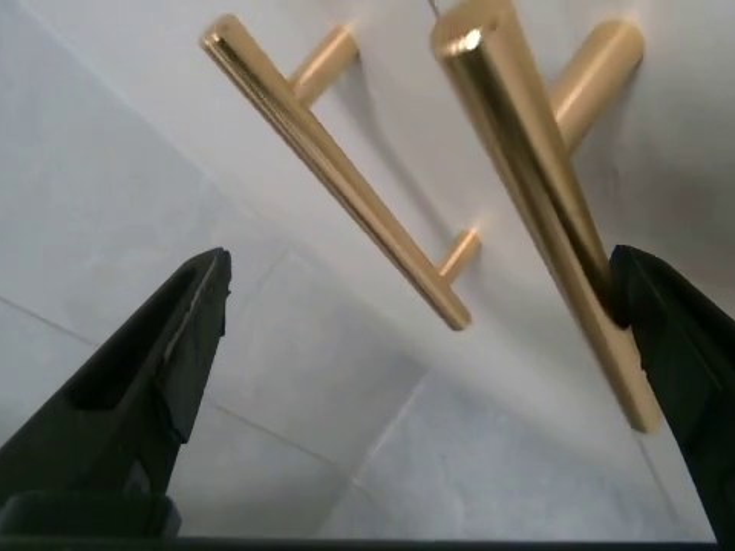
How far is the spot at pixel (66,68) from where the picture was taken?
[A] 17 in
[B] 5 in
[C] 9 in
[D] 3 in
A
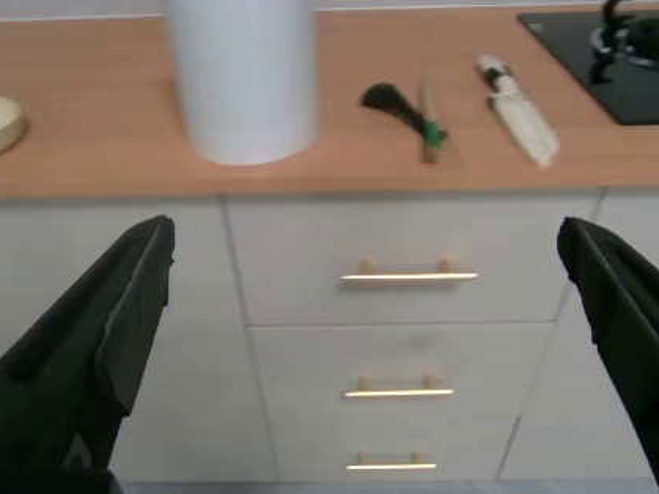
How far is the spot at pixel (611,183) from where the picture was taken?
[A] 18 in
[B] 10 in
A
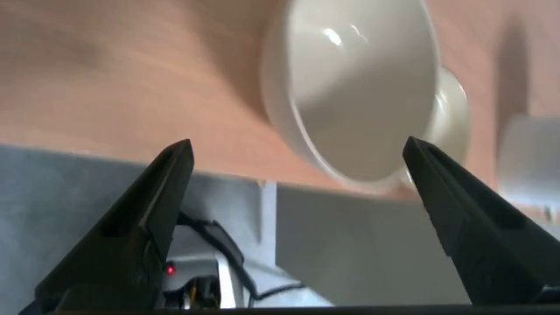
How far is the spot at pixel (81,110) from where the picture was taken?
[A] 8 in
[B] 5 in
[C] 13 in
B
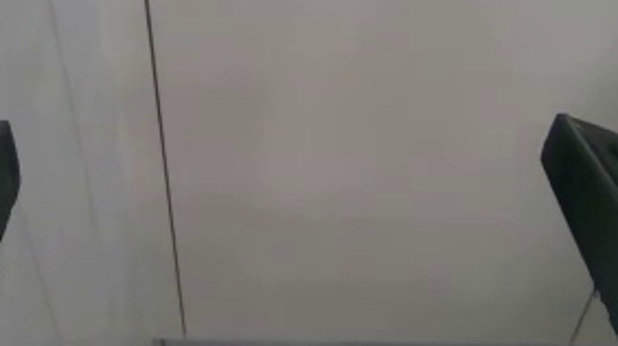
How far is the spot at pixel (185,136) from where the picture was taken?
[A] 12 in
[B] 22 in
B
